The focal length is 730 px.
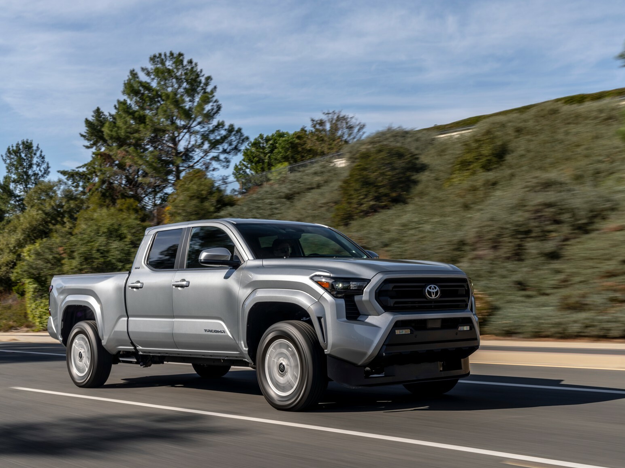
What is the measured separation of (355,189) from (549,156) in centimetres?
701

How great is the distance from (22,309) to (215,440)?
43.0 metres

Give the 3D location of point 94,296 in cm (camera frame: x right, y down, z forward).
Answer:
(-280, 80, 945)

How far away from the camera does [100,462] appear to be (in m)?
5.27

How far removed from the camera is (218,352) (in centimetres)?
771

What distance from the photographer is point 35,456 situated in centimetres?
554

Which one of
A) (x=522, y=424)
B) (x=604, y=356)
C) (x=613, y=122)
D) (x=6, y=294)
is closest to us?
(x=522, y=424)

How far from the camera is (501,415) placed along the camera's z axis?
662cm

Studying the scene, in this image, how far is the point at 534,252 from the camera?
55.1 ft

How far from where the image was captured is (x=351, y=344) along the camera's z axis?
6.40 m

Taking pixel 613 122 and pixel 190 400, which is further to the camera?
pixel 613 122

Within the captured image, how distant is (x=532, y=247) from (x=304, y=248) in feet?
34.1

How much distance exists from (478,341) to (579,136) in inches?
832

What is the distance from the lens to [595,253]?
51.0 ft

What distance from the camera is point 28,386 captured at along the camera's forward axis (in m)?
9.91

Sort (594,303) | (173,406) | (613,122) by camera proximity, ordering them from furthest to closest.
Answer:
(613,122) > (594,303) > (173,406)

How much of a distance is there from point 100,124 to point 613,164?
159 ft

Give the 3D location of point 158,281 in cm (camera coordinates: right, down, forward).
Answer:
(-177, 55, 842)

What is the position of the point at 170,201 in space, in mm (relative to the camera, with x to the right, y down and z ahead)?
(-6426, -1465, 33144)

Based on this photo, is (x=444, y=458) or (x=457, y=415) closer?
(x=444, y=458)

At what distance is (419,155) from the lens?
3110 centimetres

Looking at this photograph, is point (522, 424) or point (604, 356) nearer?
point (522, 424)

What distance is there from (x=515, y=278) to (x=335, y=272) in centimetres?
1022
